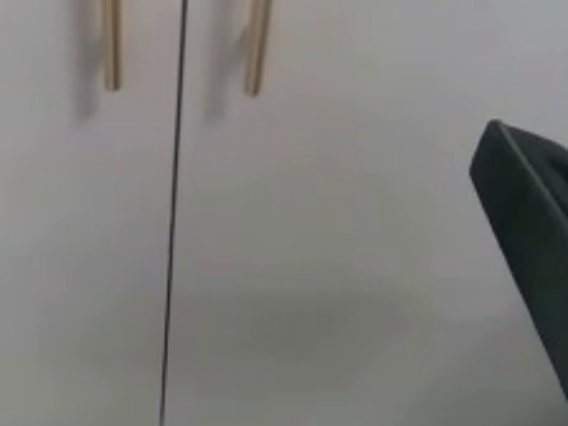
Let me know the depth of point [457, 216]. 60.9 cm
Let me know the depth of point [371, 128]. 54.2 cm
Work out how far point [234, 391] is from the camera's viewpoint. 74.6 cm
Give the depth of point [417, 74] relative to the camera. 51.7 cm
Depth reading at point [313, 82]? 51.0 cm
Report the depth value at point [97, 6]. 45.0 cm
